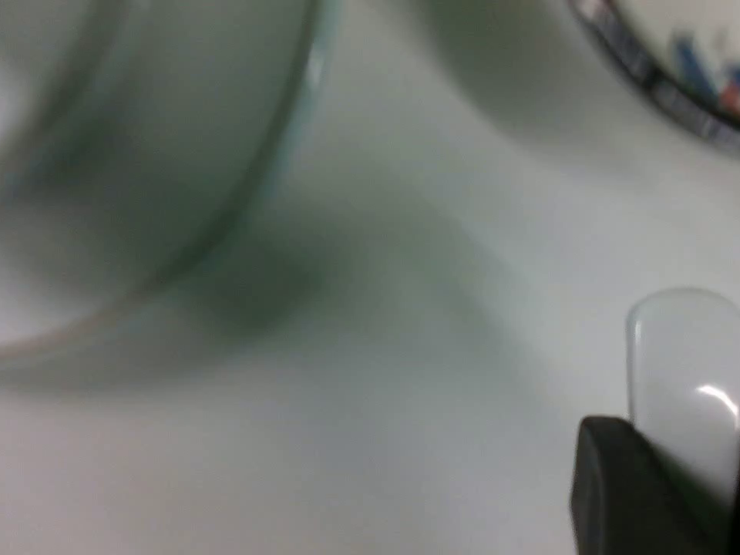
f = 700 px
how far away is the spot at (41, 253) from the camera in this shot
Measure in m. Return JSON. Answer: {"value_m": 0.171}
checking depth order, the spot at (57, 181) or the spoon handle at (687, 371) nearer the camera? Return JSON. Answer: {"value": "spoon handle at (687, 371)"}
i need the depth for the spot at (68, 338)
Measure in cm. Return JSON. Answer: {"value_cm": 18.3}
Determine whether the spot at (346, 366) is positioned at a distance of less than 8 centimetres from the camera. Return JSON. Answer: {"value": false}
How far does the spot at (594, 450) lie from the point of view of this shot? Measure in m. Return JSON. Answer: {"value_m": 0.097}
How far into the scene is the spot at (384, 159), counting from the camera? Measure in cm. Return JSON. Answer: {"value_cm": 17.7}
